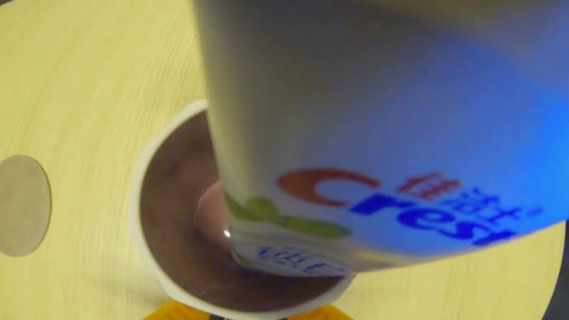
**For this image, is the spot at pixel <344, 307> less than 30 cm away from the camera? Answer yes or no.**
yes

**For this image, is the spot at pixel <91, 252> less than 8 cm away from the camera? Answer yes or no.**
no

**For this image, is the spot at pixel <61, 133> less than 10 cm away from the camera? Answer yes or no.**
no

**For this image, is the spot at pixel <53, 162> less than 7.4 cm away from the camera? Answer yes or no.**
no

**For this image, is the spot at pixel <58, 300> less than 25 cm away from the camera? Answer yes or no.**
yes

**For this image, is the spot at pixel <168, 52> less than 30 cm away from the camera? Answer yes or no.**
yes

